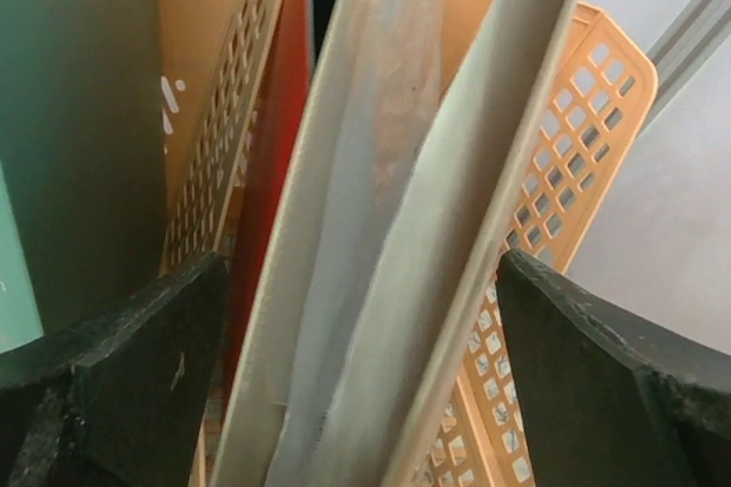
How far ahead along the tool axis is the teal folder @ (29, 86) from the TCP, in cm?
Estimated 1.7 cm.

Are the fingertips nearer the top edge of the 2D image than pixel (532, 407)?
Yes.

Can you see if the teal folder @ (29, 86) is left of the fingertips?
Yes.

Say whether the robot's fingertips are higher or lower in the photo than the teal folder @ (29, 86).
The robot's fingertips are lower in the photo.

